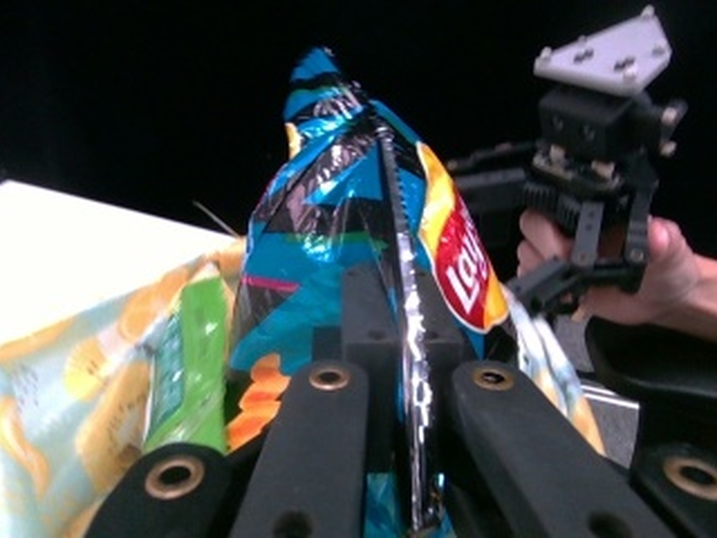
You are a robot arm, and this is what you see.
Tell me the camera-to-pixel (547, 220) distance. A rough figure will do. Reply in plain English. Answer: Maybe 0.27m.
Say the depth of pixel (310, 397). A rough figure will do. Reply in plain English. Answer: It's roughly 0.07m from the lens.
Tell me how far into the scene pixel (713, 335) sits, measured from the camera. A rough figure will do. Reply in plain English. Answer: Its depth is about 0.33m.
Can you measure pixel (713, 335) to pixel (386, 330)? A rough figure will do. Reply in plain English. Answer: About 0.34m.
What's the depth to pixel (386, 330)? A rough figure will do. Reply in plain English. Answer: 0.09m.
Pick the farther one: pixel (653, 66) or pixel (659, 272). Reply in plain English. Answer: I think pixel (659, 272).
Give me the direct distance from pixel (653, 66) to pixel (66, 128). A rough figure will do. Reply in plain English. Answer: About 1.39m.
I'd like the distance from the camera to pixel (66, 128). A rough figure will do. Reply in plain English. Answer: About 1.24m.
